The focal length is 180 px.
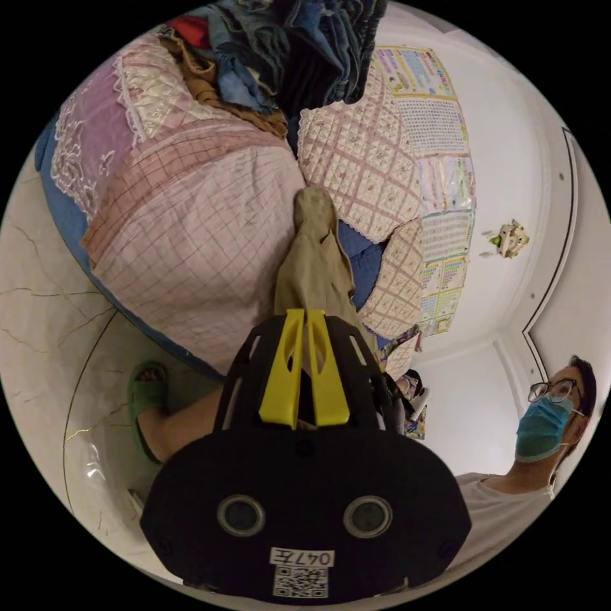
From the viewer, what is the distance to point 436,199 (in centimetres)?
184.2

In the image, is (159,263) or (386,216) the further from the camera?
(386,216)

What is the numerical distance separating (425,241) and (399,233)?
3.440ft

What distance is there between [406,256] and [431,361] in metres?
4.445

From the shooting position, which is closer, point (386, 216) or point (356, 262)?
point (386, 216)

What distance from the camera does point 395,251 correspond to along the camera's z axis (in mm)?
1769

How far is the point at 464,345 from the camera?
420.4 cm

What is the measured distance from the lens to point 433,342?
4.313 metres

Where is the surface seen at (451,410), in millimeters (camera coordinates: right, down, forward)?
(4010, 2788, 3617)

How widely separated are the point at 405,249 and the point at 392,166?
3.018 ft

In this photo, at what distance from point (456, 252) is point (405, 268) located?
1566 mm

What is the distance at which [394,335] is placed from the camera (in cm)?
271.7

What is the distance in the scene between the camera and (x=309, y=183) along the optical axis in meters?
1.132

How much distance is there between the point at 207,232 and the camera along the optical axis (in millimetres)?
298

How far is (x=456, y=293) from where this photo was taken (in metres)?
3.027

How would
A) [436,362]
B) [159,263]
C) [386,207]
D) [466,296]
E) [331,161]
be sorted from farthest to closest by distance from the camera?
[436,362]
[466,296]
[386,207]
[331,161]
[159,263]

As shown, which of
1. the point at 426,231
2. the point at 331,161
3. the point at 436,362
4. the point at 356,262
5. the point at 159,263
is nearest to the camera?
the point at 159,263

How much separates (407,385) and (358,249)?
4.145 m

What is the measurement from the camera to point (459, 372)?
405.1cm

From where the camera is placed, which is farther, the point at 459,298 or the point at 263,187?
the point at 459,298

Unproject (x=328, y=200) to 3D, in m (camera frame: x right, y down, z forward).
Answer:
(0.144, -0.839, 1.204)

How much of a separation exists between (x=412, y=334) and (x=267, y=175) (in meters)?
3.435

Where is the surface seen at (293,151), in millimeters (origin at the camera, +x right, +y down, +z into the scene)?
(-109, -1147, 982)
